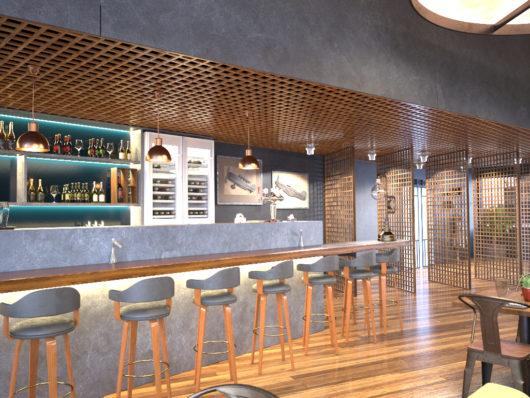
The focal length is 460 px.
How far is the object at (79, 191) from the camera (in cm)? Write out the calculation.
Edge pixels: (79, 182), (79, 202)
True span ≈ 25.1 cm
Apparent span = 202 − 182 = 20 px
Distance = focal length × true span ÷ apparent span = 460 × 25.1 ÷ 20 = 577.3 cm
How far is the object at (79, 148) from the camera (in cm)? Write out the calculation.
Edge pixels: (80, 139), (77, 156)
True span ≈ 21.2 cm
Apparent span = √((80 − 77)² + (156 − 139)²) = 17 px
Distance = focal length × true span ÷ apparent span = 460 × 21.2 ÷ 17 = 573.6 cm
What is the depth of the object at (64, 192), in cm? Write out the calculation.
Edge pixels: (65, 184), (62, 202)
True span ≈ 22.5 cm
Apparent span = √((65 − 62)² + (202 − 184)²) = 18 px
Distance = focal length × true span ÷ apparent span = 460 × 22.5 ÷ 18 = 575.0 cm
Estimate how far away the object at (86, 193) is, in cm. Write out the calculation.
Edge pixels: (86, 182), (86, 202)
True span ≈ 25.6 cm
Apparent span = 202 − 182 = 20 px
Distance = focal length × true span ÷ apparent span = 460 × 25.6 ÷ 20 = 588.8 cm
